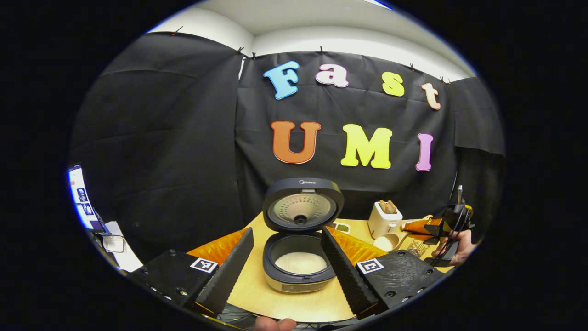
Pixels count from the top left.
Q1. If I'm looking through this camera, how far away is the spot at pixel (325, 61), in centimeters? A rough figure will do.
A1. 79 centimeters

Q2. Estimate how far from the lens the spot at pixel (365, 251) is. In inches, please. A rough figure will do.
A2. 3 inches

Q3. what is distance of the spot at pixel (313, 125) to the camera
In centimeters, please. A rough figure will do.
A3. 90 centimeters

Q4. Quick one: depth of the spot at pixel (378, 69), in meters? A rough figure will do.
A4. 0.69 meters

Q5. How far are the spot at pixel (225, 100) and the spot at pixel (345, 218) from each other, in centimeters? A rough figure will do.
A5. 121 centimeters

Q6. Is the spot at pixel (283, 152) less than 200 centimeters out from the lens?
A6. yes

